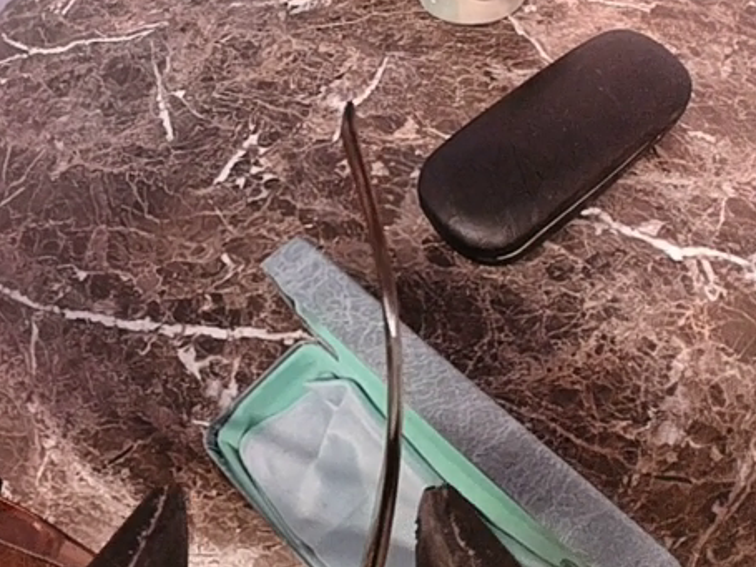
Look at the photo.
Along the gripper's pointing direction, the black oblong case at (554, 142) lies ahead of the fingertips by 163 mm.
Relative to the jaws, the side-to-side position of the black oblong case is 110 mm right.
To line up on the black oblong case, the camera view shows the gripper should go up.
